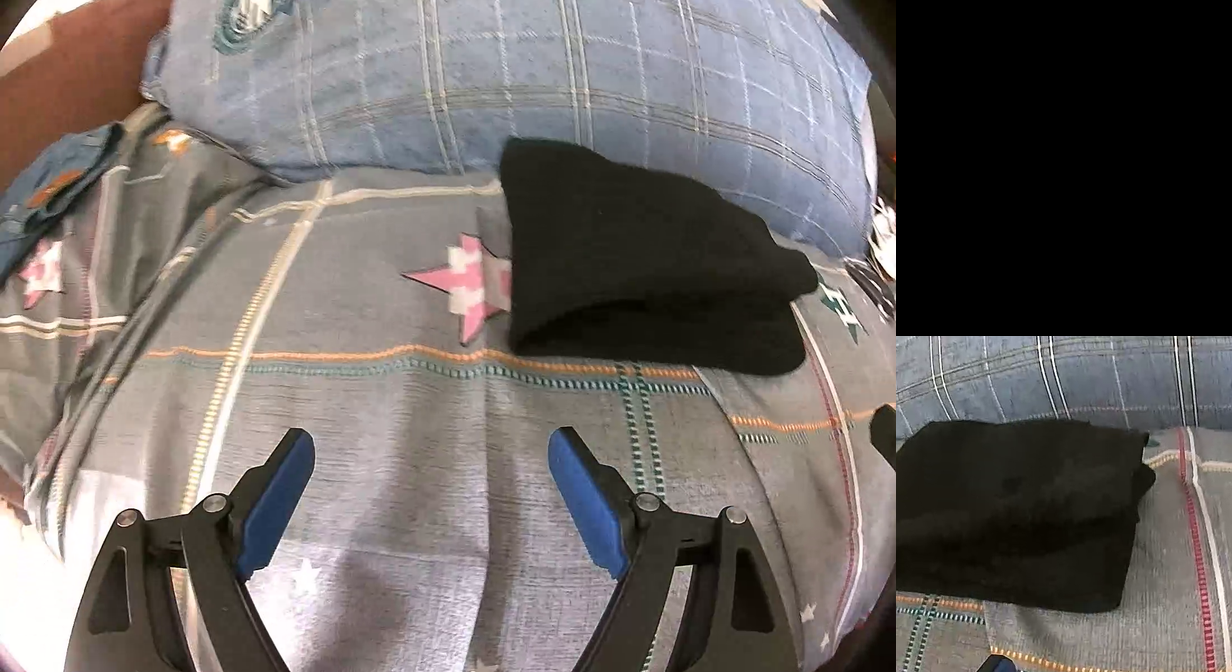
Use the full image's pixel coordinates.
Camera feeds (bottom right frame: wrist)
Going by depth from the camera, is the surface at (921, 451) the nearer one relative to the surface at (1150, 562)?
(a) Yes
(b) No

(b)

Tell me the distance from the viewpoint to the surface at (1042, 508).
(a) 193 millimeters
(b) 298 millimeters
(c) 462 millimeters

(a)

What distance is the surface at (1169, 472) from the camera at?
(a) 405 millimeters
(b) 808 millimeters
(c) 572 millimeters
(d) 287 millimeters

(d)

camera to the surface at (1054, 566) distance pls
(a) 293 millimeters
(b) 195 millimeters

(b)

